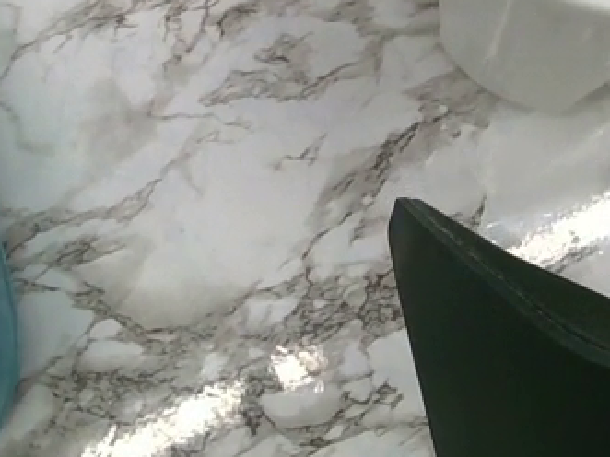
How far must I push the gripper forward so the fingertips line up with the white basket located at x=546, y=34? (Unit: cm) 12.6cm
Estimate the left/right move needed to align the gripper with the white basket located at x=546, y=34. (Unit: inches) 5.3in to the right
